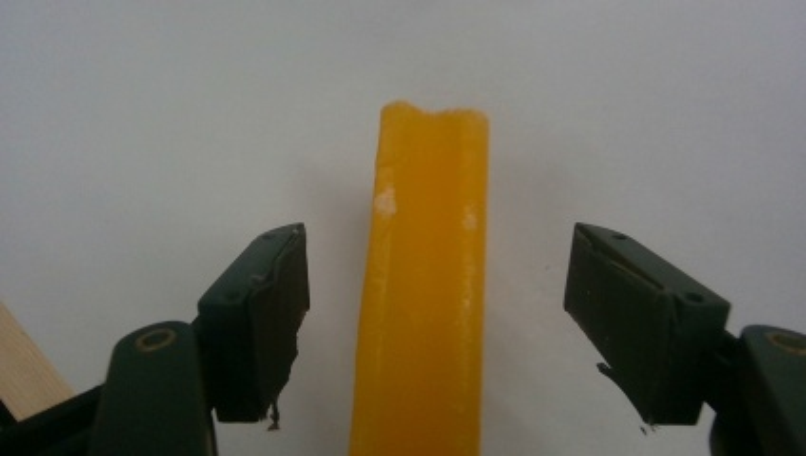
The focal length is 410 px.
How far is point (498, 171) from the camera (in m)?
0.17
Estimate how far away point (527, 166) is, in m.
0.17
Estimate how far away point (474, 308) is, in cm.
9.7
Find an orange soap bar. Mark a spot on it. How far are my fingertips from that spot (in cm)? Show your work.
Where the fingertips would meet: pixel (435, 251), depth: about 11.2 cm
Orange soap bar: pixel (419, 354), depth: about 9.5 cm
Ahead = object depth - fingertip depth = 9.5 - 11.2 = -1.7 cm
Right of the fingertips: about -0.5 cm
Down from the fingertips: about 2.3 cm
Distance = sqrt(ahead^2 + right^2 + down^2) = sqrt((-1.7)^2 + (-0.5)^2 + 2.3^2) = 2.9 cm
